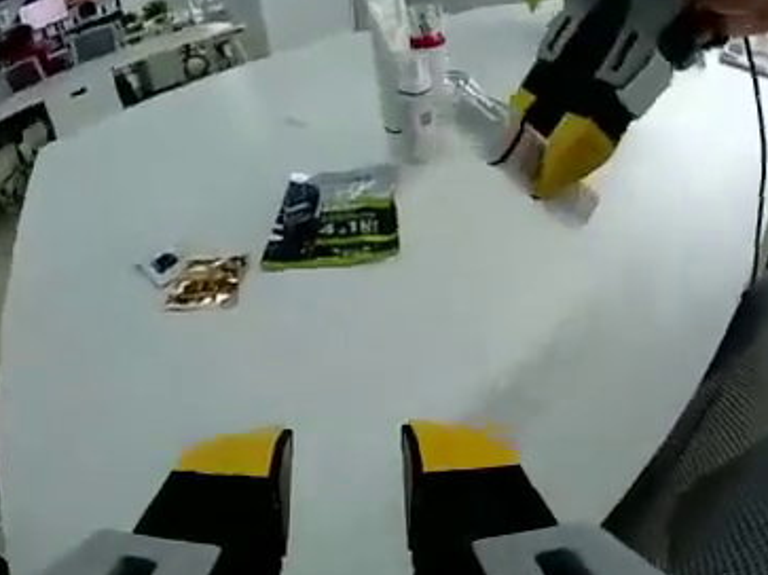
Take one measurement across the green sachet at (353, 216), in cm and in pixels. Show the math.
Actual size: about 11.4 cm
Edges: (276, 220), (396, 214)
Size in the image = sqrt((396 - 276)^2 + (220 - 214)^2) = 120 px
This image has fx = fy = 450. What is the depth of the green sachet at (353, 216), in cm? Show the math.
Distance = focal length * actual size / size in the image = 450 * 11.4 / 120 = 42.8 cm
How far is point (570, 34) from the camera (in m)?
0.208
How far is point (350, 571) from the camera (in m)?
0.160
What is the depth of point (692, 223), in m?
0.314
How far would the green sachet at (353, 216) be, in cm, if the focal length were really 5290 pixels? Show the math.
Distance = focal length * actual size / size in the image = 5290 * 11.4 / 120 = 502.6 cm
